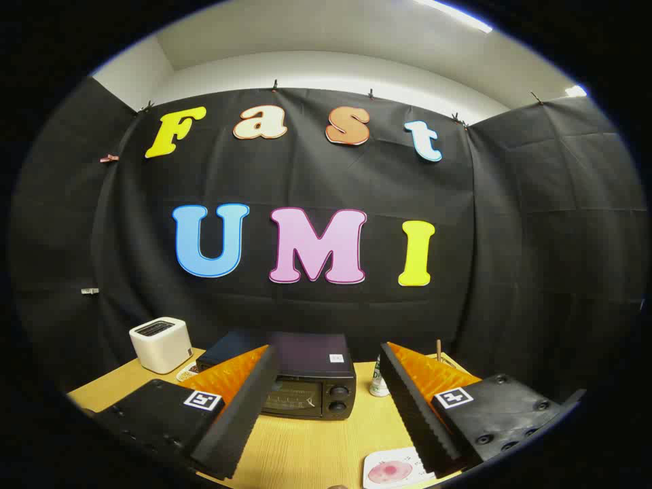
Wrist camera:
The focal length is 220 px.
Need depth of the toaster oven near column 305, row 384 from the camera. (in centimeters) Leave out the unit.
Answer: 33.9
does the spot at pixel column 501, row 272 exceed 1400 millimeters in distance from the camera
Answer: No.
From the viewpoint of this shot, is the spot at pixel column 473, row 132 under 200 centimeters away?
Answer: Yes.
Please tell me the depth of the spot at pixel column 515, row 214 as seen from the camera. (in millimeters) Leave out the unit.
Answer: 777
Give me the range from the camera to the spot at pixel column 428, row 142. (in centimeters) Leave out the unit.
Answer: 98.1
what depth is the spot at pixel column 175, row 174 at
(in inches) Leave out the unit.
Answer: 30.3
